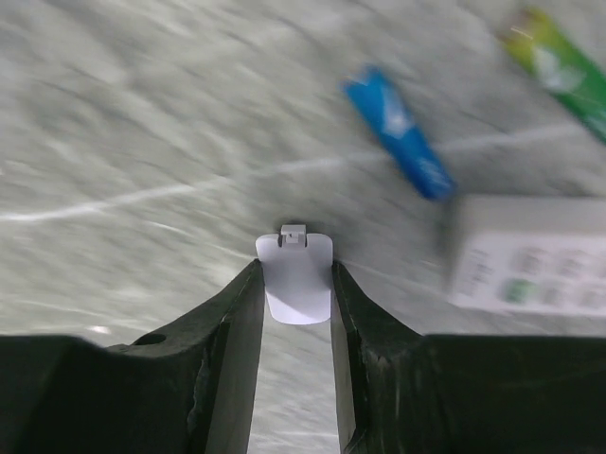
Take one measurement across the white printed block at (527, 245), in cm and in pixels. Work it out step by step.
Physical size ≈ 3.8 cm
Opposite edges: (526, 312), (529, 198)
Size in pixels = √((529 - 526)² + (312 - 198)²) = 114 px
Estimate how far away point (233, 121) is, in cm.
11.3
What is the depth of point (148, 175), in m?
0.130
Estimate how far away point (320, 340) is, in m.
0.185
